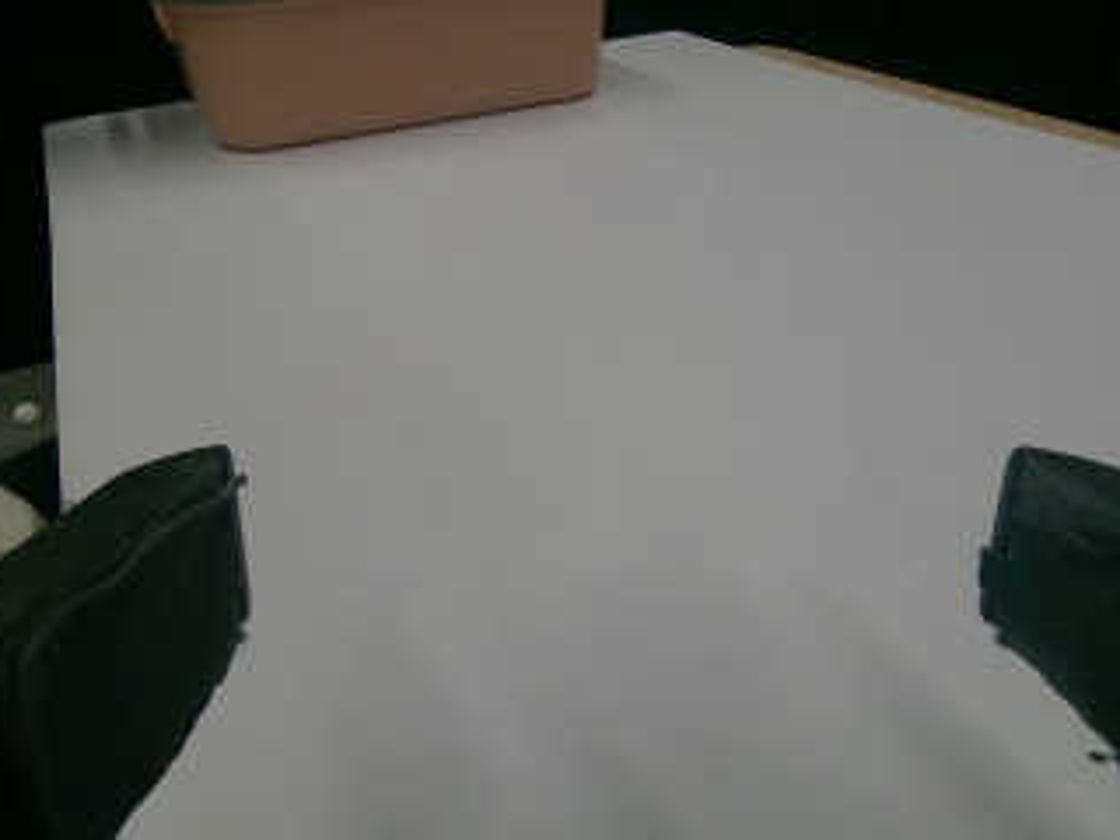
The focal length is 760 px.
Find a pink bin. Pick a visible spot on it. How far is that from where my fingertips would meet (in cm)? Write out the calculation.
Where the fingertips would meet: pixel (608, 463), depth ≈ 11.2 cm
Pink bin: pixel (379, 61), depth ≈ 41.6 cm
Forward = object depth - fingertip depth = 41.6 - 11.2 = 30.4 cm
Right of the fingertips ≈ -10.1 cm
Down from the fingertips ≈ -20.3 cm
Straight-line distance = √(forward² + right² + down²) = √(30.4² + (-10.1)² + (-20.3)²) = 37.9 cm
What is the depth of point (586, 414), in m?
0.227
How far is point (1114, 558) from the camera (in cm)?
7.0
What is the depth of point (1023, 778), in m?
0.138
